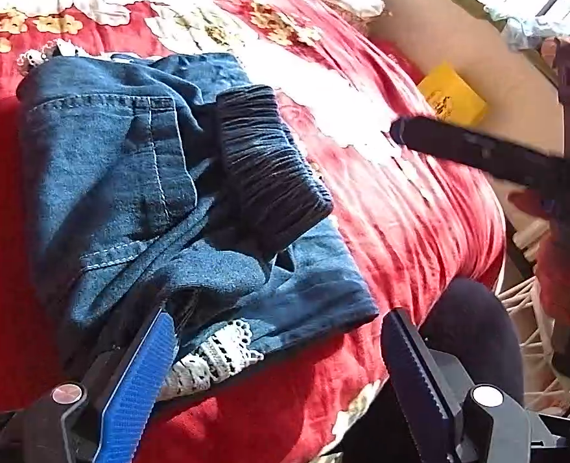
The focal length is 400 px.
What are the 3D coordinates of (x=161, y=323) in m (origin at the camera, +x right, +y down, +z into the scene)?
(-0.036, 0.027, 0.110)

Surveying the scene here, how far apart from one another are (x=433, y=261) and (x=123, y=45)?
1.078 feet

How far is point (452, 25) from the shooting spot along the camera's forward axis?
4.903ft

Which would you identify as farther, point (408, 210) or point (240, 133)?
point (408, 210)

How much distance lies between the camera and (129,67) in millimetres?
196

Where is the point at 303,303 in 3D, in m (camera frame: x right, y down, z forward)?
(0.010, 0.040, 0.220)

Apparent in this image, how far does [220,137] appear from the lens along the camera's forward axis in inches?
7.60

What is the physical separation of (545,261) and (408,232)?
0.465 ft

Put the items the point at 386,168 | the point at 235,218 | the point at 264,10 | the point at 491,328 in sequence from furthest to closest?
the point at 264,10, the point at 386,168, the point at 491,328, the point at 235,218

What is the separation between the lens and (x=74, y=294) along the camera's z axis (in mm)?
141

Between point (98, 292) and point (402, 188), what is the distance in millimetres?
298

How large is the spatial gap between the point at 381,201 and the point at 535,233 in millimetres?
1318

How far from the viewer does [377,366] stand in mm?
274

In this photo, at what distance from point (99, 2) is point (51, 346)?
0.32m

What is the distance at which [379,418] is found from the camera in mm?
305

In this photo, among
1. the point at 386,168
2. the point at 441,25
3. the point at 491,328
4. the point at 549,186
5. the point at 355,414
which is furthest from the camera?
the point at 441,25

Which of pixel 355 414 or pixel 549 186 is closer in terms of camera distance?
pixel 549 186

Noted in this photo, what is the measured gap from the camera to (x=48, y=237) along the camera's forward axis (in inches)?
5.80

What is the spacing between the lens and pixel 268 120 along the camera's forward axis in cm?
19.7

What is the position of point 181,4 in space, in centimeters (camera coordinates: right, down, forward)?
(-11.4, -25.1, 38.2)

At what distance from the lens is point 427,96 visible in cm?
150.3

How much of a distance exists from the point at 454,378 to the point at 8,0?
399 mm

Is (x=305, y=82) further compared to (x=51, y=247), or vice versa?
(x=305, y=82)
